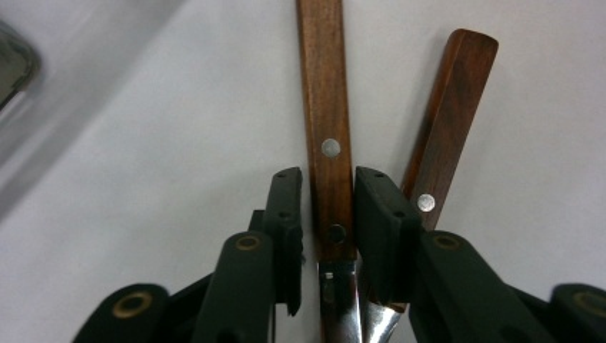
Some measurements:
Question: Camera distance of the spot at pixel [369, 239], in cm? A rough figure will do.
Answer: Around 8 centimetres.

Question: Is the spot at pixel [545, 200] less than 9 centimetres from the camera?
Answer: no

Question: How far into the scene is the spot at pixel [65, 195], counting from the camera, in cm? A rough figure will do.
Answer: Somewhere near 11 centimetres.

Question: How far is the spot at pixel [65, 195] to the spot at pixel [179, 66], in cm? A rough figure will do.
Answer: roughly 6 centimetres

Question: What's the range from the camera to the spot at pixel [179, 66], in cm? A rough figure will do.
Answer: Approximately 11 centimetres.

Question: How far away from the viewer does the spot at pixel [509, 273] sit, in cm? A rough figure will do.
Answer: Looks like 11 centimetres.

